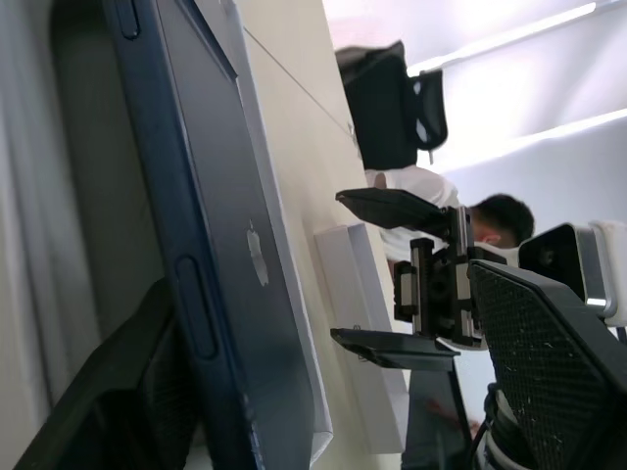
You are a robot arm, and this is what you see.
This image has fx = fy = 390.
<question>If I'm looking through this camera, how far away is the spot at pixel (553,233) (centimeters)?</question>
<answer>Its depth is about 19.2 centimeters.</answer>
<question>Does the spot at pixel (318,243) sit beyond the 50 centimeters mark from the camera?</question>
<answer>No</answer>
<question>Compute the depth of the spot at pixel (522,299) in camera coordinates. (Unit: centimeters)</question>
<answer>It's roughly 7.5 centimeters from the lens.</answer>
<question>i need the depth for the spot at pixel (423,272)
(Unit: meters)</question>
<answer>It's roughly 0.236 meters from the lens.</answer>
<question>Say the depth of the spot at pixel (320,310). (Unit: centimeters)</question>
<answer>Approximately 30.6 centimeters.</answer>
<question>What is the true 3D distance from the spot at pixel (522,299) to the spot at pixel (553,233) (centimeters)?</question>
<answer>14.1 centimeters or so.</answer>
